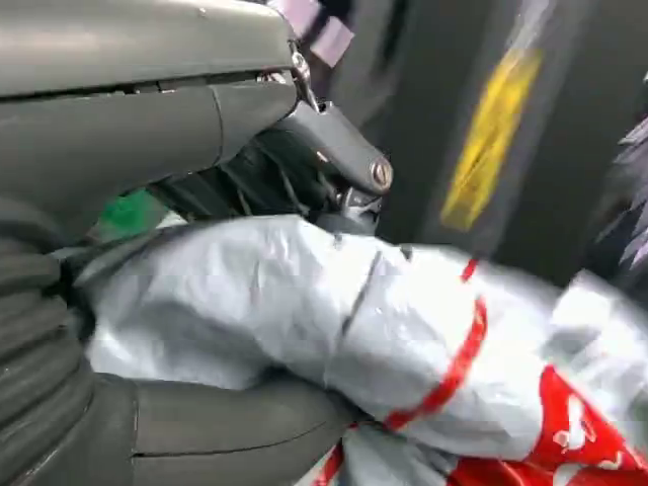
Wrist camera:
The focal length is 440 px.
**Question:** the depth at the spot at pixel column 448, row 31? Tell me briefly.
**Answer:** The depth is 25.5 centimeters.

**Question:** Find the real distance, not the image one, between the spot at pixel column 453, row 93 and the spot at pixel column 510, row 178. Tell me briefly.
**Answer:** About 6.4 centimeters.

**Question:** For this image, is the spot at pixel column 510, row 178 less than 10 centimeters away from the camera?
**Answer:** nope

